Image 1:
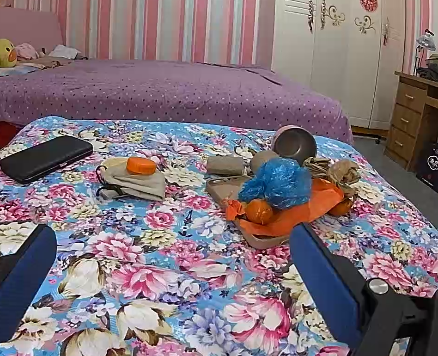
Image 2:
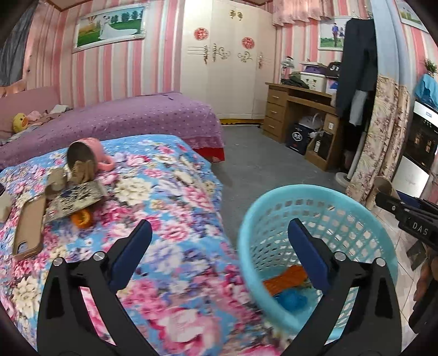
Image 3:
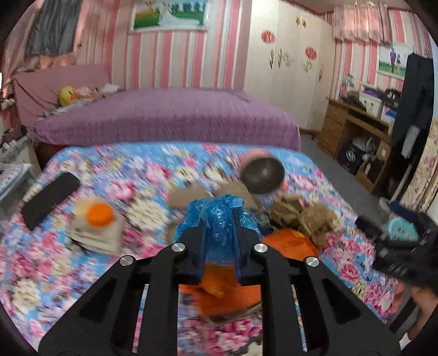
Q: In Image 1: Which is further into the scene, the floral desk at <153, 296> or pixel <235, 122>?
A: Pixel <235, 122>
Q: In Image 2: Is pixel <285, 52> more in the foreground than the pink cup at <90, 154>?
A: Nope
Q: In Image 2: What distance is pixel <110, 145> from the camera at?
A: About 0.36 metres
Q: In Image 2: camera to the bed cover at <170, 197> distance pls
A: About 0.23 metres
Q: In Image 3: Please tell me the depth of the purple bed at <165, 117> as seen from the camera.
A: About 0.87 metres
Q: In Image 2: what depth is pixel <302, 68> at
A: About 1.90 metres
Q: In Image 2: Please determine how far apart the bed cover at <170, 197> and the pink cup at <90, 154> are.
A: About 0.19 metres
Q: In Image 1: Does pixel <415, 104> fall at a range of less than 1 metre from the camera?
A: Nope
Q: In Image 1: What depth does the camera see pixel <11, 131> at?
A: About 1.05 metres
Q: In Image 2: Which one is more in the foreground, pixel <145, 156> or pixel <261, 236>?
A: Pixel <261, 236>
